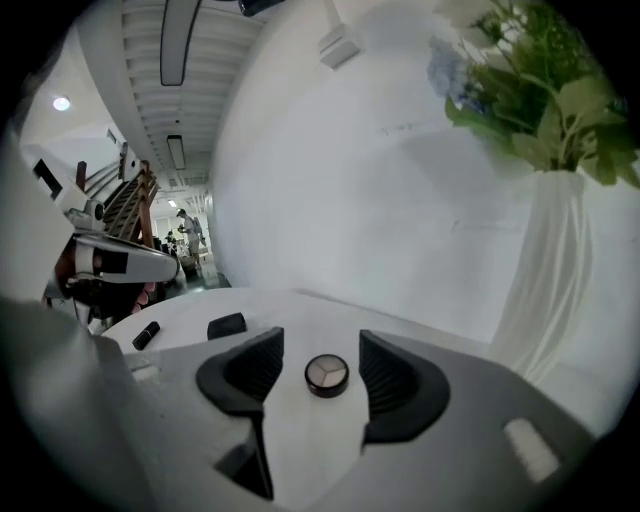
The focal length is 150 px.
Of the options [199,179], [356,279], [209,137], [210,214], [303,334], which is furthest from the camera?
[199,179]

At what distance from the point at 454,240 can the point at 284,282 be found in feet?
1.733

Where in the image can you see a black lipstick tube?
(146, 335)

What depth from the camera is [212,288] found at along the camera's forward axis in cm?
207.5

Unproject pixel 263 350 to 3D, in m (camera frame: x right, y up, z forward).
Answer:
(-0.031, -0.051, 0.069)

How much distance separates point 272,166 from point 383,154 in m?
0.412

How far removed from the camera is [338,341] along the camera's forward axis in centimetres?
20.6

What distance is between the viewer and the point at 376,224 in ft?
0.800

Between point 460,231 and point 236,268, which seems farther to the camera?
point 236,268

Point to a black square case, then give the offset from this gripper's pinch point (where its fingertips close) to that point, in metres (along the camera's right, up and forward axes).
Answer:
(227, 325), offset (-0.150, -0.065, 0.108)

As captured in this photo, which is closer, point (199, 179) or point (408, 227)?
point (408, 227)

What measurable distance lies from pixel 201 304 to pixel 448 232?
1.722 ft

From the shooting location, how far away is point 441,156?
14.7cm

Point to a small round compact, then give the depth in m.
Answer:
(327,375), 0.134 m

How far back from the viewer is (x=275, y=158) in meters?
0.451

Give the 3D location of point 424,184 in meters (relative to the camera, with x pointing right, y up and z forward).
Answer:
(0.142, 0.098, 0.174)

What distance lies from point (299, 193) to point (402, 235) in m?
0.286

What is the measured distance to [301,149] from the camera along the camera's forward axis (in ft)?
1.132

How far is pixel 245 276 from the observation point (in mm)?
1119

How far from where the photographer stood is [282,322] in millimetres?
260
